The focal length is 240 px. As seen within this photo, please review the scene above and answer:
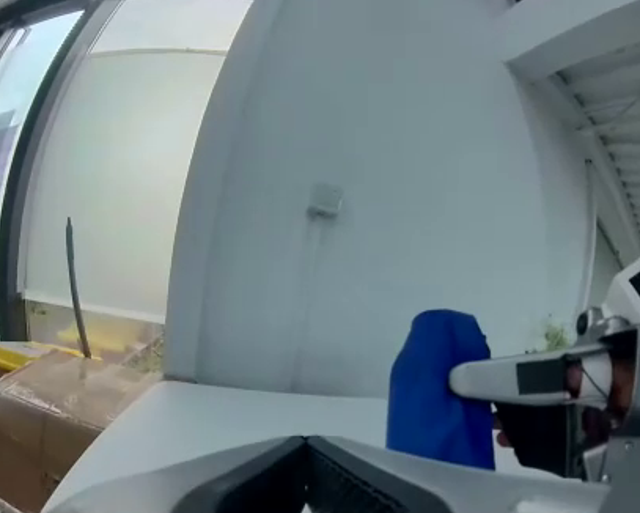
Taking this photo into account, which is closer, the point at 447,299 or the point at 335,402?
the point at 335,402

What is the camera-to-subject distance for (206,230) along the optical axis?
0.568m

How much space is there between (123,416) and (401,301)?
786 mm

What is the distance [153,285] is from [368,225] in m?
0.846

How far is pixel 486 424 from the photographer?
124mm

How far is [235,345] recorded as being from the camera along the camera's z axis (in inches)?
23.05

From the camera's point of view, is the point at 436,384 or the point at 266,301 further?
the point at 266,301

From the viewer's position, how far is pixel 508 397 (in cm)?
10.5

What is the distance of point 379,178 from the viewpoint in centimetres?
73.4

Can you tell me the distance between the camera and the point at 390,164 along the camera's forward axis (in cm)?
74.7

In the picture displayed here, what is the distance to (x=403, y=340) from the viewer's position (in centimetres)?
74.5

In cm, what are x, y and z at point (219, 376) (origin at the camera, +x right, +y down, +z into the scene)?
(-28.3, 33.0, 56.5)

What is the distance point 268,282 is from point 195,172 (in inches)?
13.56

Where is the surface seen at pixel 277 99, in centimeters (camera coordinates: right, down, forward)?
(-11.2, -45.8, 64.9)

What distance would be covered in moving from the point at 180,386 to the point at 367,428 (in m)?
0.434

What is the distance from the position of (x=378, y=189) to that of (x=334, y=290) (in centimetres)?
33.5

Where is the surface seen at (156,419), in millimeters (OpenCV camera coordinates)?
(-287, 272, 290)

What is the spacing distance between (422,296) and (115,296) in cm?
120.1

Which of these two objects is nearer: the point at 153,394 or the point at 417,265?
the point at 153,394

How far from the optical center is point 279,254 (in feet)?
2.088

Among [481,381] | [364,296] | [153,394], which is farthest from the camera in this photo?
[364,296]

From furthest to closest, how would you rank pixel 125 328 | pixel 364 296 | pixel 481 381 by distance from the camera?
pixel 125 328 > pixel 364 296 > pixel 481 381

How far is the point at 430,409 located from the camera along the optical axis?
5.18 inches
